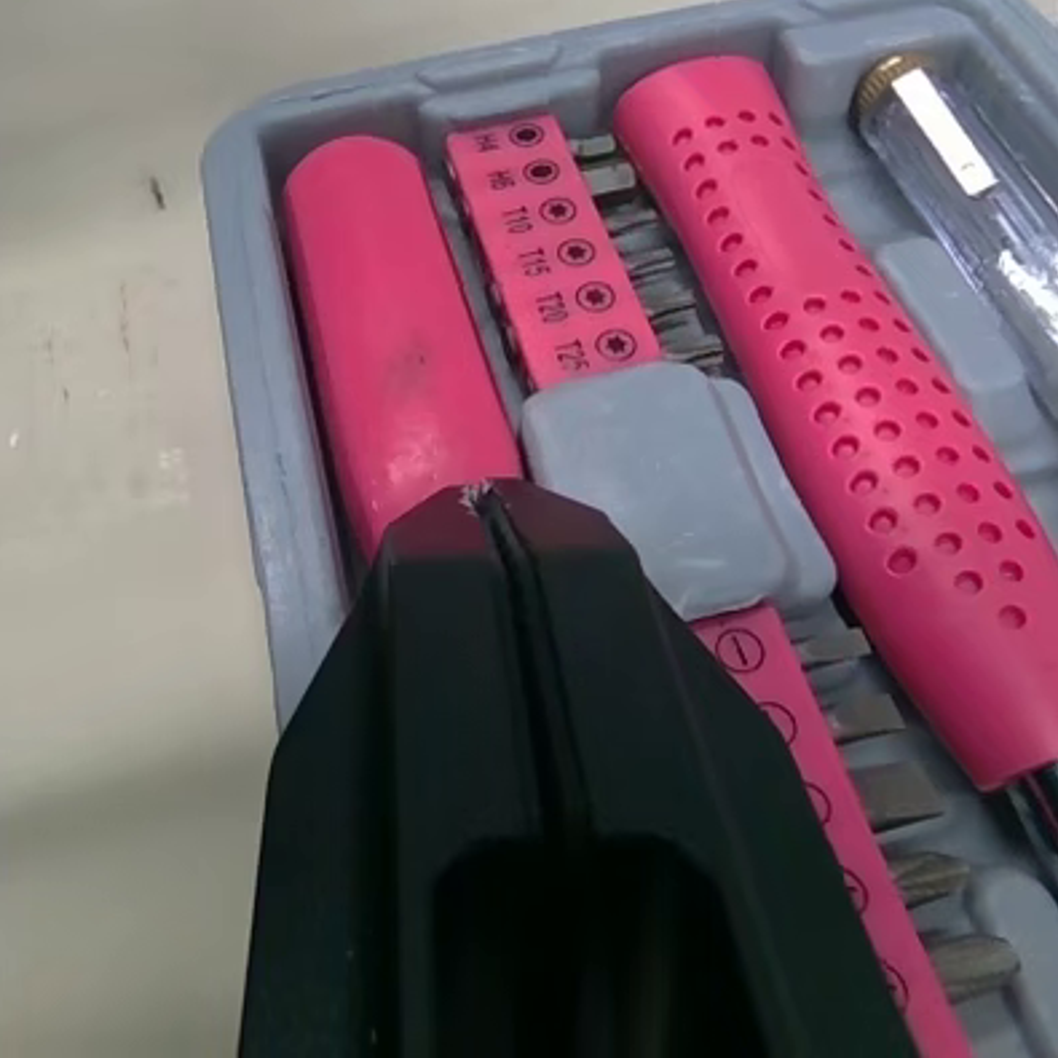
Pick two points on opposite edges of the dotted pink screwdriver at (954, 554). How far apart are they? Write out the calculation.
Actual span ≈ 2.0 cm
Edges: (855, 605), (1034, 514)
Apparent span = √((1034 - 855)² + (605 - 514)²) = 201 px
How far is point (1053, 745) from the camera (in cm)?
9.8
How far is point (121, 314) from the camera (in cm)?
15.9
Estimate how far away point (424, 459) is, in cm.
11.9
